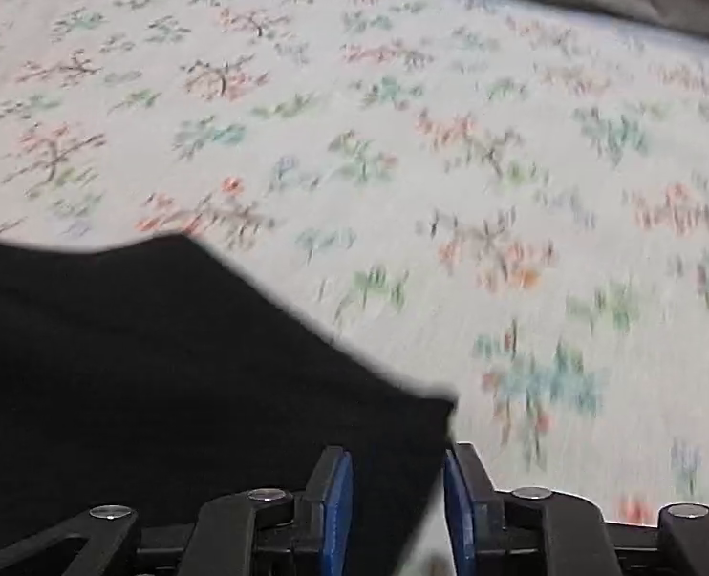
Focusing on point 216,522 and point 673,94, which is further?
point 673,94

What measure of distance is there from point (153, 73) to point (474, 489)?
0.351 meters

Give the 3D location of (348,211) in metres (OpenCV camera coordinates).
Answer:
(-0.003, -0.030, 0.285)

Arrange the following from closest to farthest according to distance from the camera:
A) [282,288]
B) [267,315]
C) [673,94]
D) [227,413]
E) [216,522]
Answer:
1. [216,522]
2. [227,413]
3. [267,315]
4. [282,288]
5. [673,94]

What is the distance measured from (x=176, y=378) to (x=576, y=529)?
0.413ft

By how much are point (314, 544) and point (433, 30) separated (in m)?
0.433

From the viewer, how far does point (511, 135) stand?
1.133 ft

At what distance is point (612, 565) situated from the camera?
7.4 cm

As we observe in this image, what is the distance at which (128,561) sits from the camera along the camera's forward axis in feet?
0.269

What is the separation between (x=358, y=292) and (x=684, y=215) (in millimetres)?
160

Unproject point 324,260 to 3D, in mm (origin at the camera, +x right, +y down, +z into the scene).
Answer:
(-11, -10, 259)

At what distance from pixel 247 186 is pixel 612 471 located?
18.6cm

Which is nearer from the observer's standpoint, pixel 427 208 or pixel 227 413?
pixel 227 413

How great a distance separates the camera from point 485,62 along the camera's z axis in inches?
16.45

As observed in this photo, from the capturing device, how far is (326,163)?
313mm

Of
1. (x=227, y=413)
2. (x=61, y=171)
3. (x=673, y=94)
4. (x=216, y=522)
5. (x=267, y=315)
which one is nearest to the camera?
(x=216, y=522)

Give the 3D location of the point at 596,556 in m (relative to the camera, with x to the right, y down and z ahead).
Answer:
(0.028, 0.032, 0.076)

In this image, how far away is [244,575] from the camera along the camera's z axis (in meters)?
0.074

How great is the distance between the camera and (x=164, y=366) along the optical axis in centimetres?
18.7

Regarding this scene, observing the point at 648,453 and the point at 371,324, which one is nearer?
the point at 648,453

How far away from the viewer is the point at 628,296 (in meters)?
0.250

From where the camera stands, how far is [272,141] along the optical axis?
1.076 ft

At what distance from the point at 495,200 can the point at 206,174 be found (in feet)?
0.409
